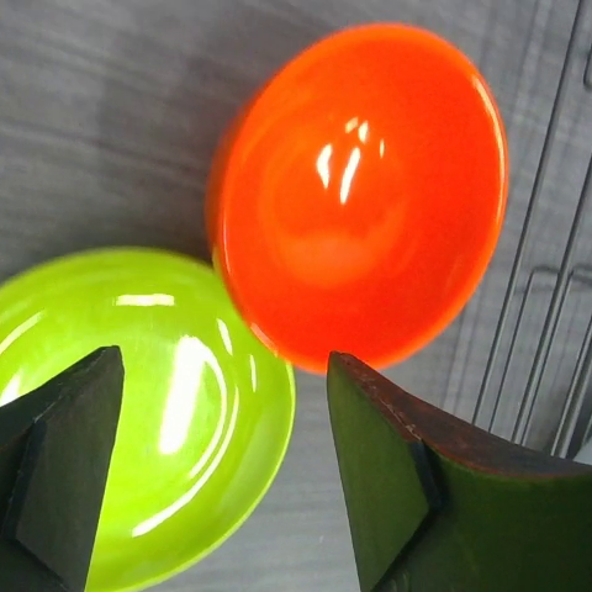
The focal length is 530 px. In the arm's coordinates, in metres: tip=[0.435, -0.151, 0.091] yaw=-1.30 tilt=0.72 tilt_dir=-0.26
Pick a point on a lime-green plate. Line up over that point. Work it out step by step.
Lime-green plate: at (135, 299)
Where the gripper would land: (157, 306)
Offset right in the picture: about -0.008 m
Offset up in the picture: about 0.004 m
Picture right, in the arm's axes = (cos(yaw), sin(yaw)) = (cos(-1.30), sin(-1.30)) = (0.267, -0.964)
Picture up, in the arm's axes = (-sin(yaw), cos(yaw)) = (0.964, 0.267)
Move = offset right * picture right + offset up * picture up = -0.008 * (0.267, -0.964) + 0.004 * (0.964, 0.267) = (0.002, 0.009) m
Target = tip + move = (0.435, -0.151) + (0.002, 0.009) = (0.437, -0.142) m
Length of the move = sqrt(0.002^2 + 0.009^2) = 0.009 m
Lined up already (within 0.02 m)? 0.009 < 0.02, so yes
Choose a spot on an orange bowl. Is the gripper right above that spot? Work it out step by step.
Orange bowl: at (357, 191)
Where the gripper would land: (157, 306)
Offset right in the picture: about 0.073 m
Offset up in the picture: about 0.043 m
Picture right, in the arm's axes = (cos(yaw), sin(yaw)) = (cos(-1.30), sin(-1.30)) = (0.267, -0.964)
Picture up, in the arm's axes = (-sin(yaw), cos(yaw)) = (0.964, 0.267)
Move = offset right * picture right + offset up * picture up = 0.073 * (0.267, -0.964) + 0.043 * (0.964, 0.267) = (0.061, -0.059) m
Target = tip + move = (0.435, -0.151) + (0.061, -0.059) = (0.496, -0.210) m
Length of the move = sqrt(0.061^2 + (-0.059)^2) = 0.085 m
Lined up (within 0.02 m)? 0.085 >= 0.02, so no
